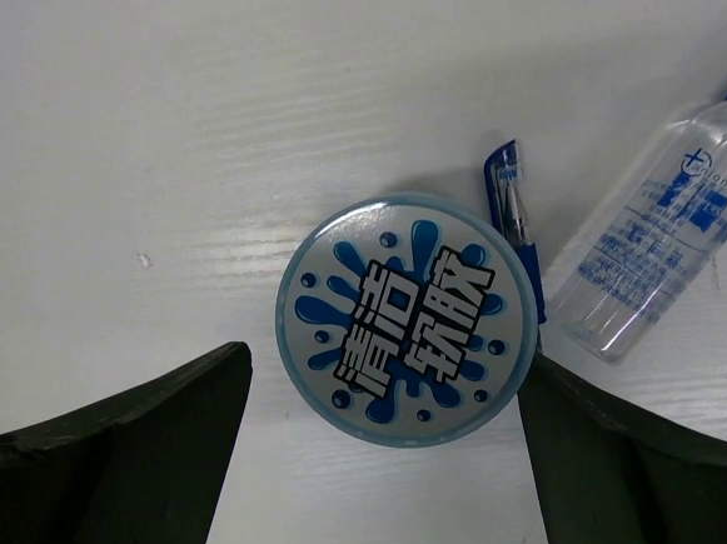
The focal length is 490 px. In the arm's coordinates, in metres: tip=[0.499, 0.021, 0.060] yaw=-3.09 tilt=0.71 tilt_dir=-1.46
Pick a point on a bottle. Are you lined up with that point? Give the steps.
Bottle: pixel (688, 199)
Where the gripper would land if lowered straight down: (380, 359)
Gap right in the picture ≈ 0.094 m
Gap up in the picture ≈ 0.048 m
Picture right, in the arm's axes = (cos(yaw), sin(yaw)) = (cos(-3.09), sin(-3.09)) = (-0.999, -0.052)
Picture up, in the arm's axes = (-sin(yaw), cos(yaw)) = (0.052, -0.999)
Move = gap right × picture right + gap up × picture up = 0.094 × (-0.999, -0.052) + 0.048 × (0.052, -0.999) = (-0.091, -0.053) m
New position = tip + move = (0.499, 0.021) + (-0.091, -0.053) = (0.408, -0.032) m
Length of the move = √((-0.091)² + (-0.053)²) = 0.105 m
Lined up (within 0.02 m)? 0.105 ≥ 0.02, so no
